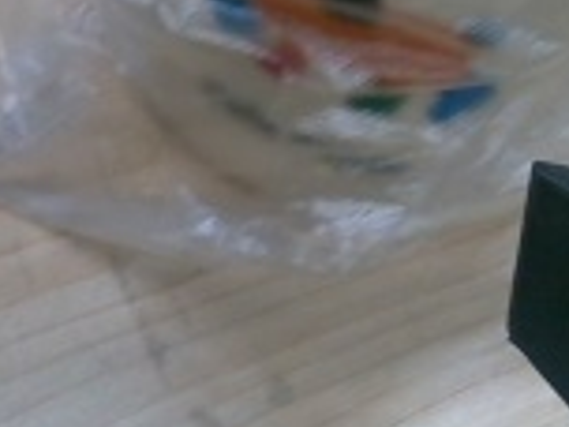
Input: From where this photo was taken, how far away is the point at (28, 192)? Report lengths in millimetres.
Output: 180 mm, roughly.
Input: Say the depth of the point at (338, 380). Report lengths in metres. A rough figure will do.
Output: I'd say 0.18 m.
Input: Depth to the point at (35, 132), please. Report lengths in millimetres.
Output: Roughly 186 mm from the viewpoint.
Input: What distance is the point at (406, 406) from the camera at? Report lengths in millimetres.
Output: 179 mm.
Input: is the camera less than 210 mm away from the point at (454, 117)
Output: Yep.
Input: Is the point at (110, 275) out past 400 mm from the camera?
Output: Nope.
